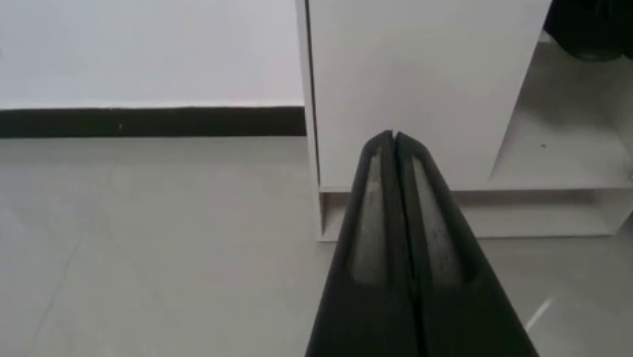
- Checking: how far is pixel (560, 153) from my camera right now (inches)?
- 28.6 inches, roughly.
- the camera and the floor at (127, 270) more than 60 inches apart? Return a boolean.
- False
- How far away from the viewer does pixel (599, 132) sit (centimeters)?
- Depth: 74.5 centimeters.
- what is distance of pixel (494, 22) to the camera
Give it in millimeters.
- Approximately 477 millimeters.
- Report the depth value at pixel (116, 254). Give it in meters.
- The camera is 0.823 meters from pixel (116, 254).
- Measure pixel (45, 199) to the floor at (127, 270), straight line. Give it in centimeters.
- Just about 25.1 centimeters.
